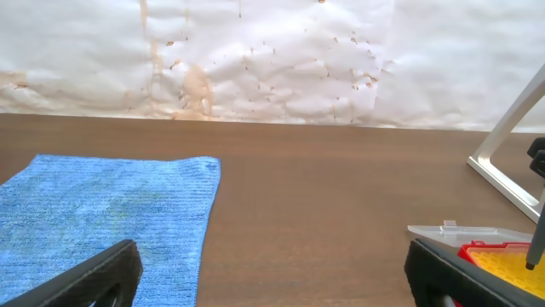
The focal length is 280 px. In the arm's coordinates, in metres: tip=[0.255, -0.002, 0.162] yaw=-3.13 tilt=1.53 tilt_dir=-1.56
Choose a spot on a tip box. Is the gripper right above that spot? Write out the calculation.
Tip box: at (503, 255)
Spot straight below the gripper: below the image
Error right in the image ~ 0.217 m
Error up in the image ~ 0.121 m
Image right, in the arm's axes = (cos(yaw), sin(yaw)) = (cos(-3.13), sin(-3.13)) = (-1.000, -0.012)
Image up, in the arm's axes = (-sin(yaw), cos(yaw)) = (0.012, -1.000)
Move = error right * image right + error up * image up = 0.217 * (-1.000, -0.012) + 0.121 * (0.012, -1.000) = (-0.216, -0.124) m
Target = tip + move = (0.255, -0.002) + (-0.216, -0.124) = (0.039, -0.126) m
Distance to move = sqrt((-0.216)**2 + (-0.124)**2) = 0.249 m
Lined up (within 0.02 m)? 0.249 >= 0.02, so no
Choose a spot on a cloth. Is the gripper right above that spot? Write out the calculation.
Cloth: at (103, 223)
Spot straight below the gripper: below the image
Error right in the image ~ -0.196 m
Error up in the image ~ 0.168 m
Image right, in the arm's axes = (cos(yaw), sin(yaw)) = (cos(-3.13), sin(-3.13)) = (-1.000, -0.012)
Image up, in the arm's axes = (-sin(yaw), cos(yaw)) = (0.012, -1.000)
Move = error right * image right + error up * image up = -0.196 * (-1.000, -0.012) + 0.168 * (0.012, -1.000) = (0.198, -0.166) m
Target = tip + move = (0.255, -0.002) + (0.198, -0.166) = (0.453, -0.168) m
Distance to move = sqrt(0.198**2 + (-0.166)**2) = 0.258 m
Lined up (within 0.02 m)? 0.258 >= 0.02, so no
